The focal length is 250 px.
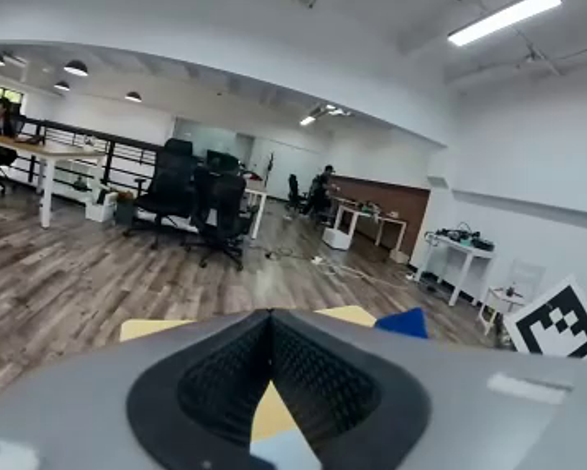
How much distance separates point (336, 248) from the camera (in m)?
4.368

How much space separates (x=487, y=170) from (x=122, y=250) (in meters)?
4.670

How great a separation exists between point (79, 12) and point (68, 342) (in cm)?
407.5

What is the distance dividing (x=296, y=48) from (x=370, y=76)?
45.15 inches

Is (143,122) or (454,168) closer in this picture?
(454,168)

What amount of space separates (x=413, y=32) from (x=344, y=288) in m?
3.647

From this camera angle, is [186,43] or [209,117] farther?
[209,117]

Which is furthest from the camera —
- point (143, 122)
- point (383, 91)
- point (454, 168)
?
point (143, 122)

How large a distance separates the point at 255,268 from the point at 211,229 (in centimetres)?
69.0

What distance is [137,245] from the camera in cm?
222.1

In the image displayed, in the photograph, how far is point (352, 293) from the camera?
2.720 metres

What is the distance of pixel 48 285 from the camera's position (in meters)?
1.217

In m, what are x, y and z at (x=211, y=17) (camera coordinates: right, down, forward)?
(-1.022, -2.778, 2.318)

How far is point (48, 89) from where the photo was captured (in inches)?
131.94

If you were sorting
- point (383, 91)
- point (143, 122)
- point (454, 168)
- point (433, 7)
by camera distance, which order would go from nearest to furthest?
point (433, 7)
point (383, 91)
point (454, 168)
point (143, 122)

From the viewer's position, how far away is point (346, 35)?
2795 millimetres

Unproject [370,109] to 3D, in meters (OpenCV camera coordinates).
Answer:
(1.133, -1.744, 3.166)

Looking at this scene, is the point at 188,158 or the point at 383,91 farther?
the point at 383,91

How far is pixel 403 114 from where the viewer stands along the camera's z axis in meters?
3.302

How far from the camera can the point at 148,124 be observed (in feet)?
13.890

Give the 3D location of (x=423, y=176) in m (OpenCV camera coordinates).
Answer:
(2.553, -1.064, 4.504)

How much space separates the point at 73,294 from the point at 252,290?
139.9 cm

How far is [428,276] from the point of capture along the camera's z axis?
13.053 ft
